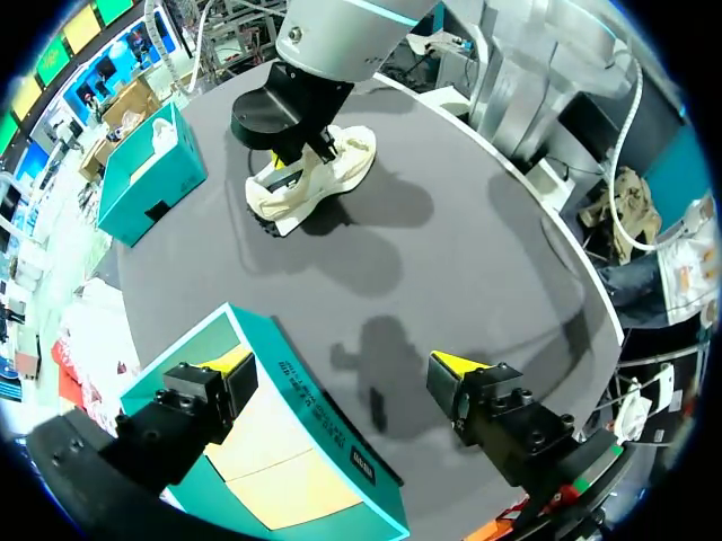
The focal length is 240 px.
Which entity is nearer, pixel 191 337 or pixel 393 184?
pixel 191 337

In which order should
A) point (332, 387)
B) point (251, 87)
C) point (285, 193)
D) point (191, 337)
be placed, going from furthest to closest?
point (251, 87)
point (285, 193)
point (332, 387)
point (191, 337)

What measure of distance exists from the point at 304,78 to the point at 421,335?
36.9cm

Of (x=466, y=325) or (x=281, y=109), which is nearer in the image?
(x=281, y=109)

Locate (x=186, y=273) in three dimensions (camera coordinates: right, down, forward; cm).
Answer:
(-34.1, 1.0, 41.1)

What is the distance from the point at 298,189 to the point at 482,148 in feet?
1.520

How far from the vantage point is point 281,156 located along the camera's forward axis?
0.937 ft

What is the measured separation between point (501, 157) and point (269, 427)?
0.768m

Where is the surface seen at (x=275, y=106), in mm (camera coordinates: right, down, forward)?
(-73, -157, 184)

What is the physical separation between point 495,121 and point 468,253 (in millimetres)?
611

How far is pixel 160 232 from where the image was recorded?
17.72 inches

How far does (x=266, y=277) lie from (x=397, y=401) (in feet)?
0.983

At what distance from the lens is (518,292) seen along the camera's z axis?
364 mm

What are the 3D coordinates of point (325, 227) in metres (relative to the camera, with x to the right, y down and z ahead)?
(-0.046, -0.074, 0.423)

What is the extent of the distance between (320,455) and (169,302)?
42.4 cm

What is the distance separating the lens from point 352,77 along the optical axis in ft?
0.473

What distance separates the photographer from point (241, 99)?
172 millimetres

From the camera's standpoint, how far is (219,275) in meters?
0.404

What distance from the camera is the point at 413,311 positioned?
1.206 feet

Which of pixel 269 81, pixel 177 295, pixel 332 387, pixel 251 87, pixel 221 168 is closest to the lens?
pixel 269 81

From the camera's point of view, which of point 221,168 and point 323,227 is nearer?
point 323,227

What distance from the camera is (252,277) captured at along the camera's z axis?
400 mm

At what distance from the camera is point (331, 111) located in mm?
206
